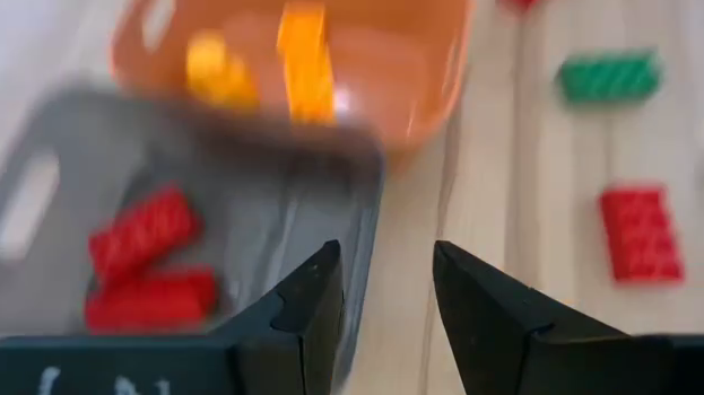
Q1. Tell me how far into the scene the spot at pixel (x=145, y=170) sits, measured from the camera. Report lengths in centimetres. No need to be exact.
A1. ~27 cm.

Q2. Looking at this photo, is the spot at pixel (x=546, y=270) or the spot at pixel (x=15, y=286) farther from where the picture was taken?
A2. The spot at pixel (x=546, y=270).

Q3. i need the depth for the spot at pixel (x=639, y=154)
Report lengths in centimetres. No need to be exact.
A3. ~27 cm.

Q4. Does the spot at pixel (x=122, y=270) appear deeper in the image than the spot at pixel (x=313, y=275)?
A4. Yep.

Q5. Find the distance between the spot at pixel (x=515, y=95) and the camera. Report lengths in centimetres. No need to be exact.
A5. ~29 cm.

Q6. The spot at pixel (x=122, y=270) is how far from the spot at pixel (x=515, y=95), in centimetres? No need to be exact.
A6. ~31 cm.

Q7. How far apart are the spot at pixel (x=546, y=270) and the spot at pixel (x=639, y=154) in real space, point to point, in centimetres? No need to be exact.
A7. ~12 cm.

Q8. Tell me the distance between the spot at pixel (x=313, y=275) and the spot at pixel (x=145, y=170). Report lengths in centimetres. No need to be exact.
A8. ~24 cm.

